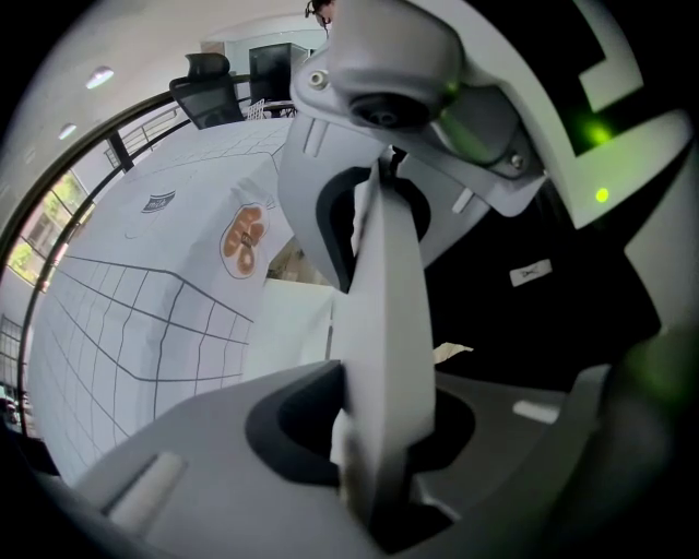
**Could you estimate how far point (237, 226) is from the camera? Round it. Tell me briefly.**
Point (237, 226) appears at a camera distance of 9 in.

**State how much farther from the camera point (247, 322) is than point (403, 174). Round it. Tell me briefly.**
Behind point (403, 174), at a greater camera distance, sits point (247, 322), by 9 in.

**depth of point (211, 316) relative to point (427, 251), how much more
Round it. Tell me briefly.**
Behind point (427, 251), at a greater camera distance, sits point (211, 316), by 4 in.

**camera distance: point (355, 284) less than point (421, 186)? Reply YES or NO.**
NO

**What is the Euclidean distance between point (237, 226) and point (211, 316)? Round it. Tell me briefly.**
The distance of point (237, 226) from point (211, 316) is about 6 in.

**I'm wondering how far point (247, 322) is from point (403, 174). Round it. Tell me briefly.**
Measured point to point, point (403, 174) and point (247, 322) are 14 in apart.

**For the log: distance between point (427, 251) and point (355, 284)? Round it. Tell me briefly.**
Point (427, 251) and point (355, 284) are 2 in apart.

